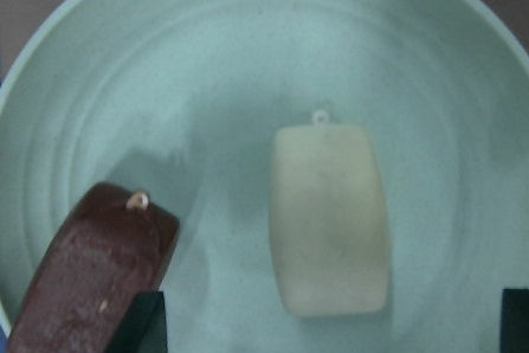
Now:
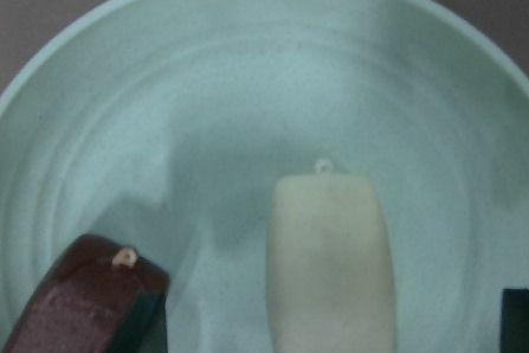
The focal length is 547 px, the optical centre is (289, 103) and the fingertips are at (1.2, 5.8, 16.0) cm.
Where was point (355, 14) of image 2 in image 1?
out of view
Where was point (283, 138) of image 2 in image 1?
[282, 92]
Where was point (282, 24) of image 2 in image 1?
out of view
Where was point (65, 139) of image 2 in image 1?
[79, 98]
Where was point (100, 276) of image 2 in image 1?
[115, 218]
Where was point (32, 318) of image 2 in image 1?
[55, 254]
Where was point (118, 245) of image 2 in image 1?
[132, 191]
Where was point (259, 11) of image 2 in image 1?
out of view
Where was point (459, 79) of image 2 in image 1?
[446, 34]
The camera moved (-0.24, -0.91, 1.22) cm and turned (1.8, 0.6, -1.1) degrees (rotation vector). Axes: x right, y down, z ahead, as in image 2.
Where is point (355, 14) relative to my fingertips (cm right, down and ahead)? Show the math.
Match in image 1: out of view, so can't triangulate
Depth ≈ 16.5 cm
Right of the camera = (x - centre x) * depth / focal length = (355 - 289) * 16.5 / 547 = 2.0 cm
Down from the camera = (y - centre y) * depth / focal length = (14 - 103) * 16.5 / 547 = -2.7 cm
Offset = (right, down, depth) - fingertips = (2.0, -2.7, 16.5) - (1.2, 5.8, 16.0) = (0.8, -8.5, 0.5) cm
Between the fingers? no
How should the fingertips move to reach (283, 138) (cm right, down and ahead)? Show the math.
Match in image 1: (282, 92)
Lens distortion: small
With the camera's turn undone = (282, 92) rotated by (-1.8, -0.6, 1.1) degrees = (276, 109)
Shift in y = 109 - 138 = -29 px
Pixels from centre = 109 - 103 = 6 px
Depth = (focal length * move down - pixels from centre * move ahead) / shift = (547 * (-0.91) - 6 * 1.22) / (-29) = (-497.77 - 7.32) / (-29) = -505.09 / (-29) = 17.4 cm
Right of the camera = (x - centre x) * depth / focal length = (283 - 289) * 17.4 / 547 = -0.2 cm
Down from the camera = (y - centre y) * depth / focal length = (138 - 103) * 17.4 / 547 = 1.1 cm
Offset = (right, down, depth) - fingertips = (-0.2, 1.1, 17.4) - (1.2, 5.8, 16.0) = (-1.4, -4.7, 1.4) cm
Between the fingers? no
